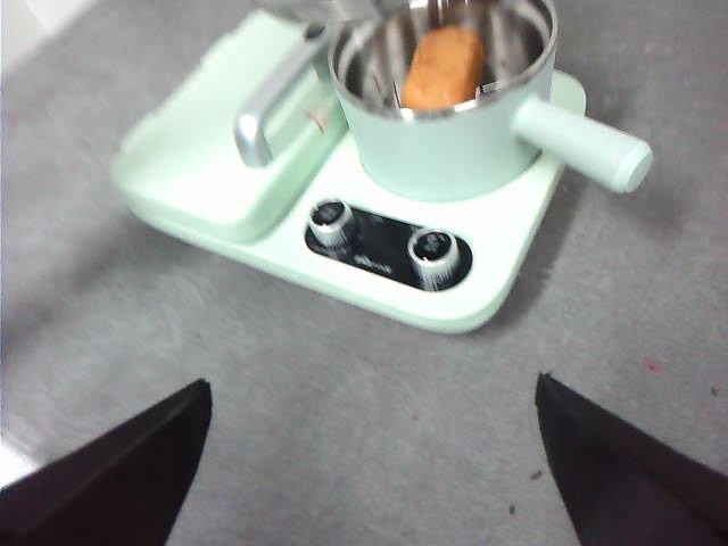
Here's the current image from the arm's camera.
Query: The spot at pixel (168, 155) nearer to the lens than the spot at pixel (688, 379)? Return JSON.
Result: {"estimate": false}
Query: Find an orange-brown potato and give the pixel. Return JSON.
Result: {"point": [443, 68]}
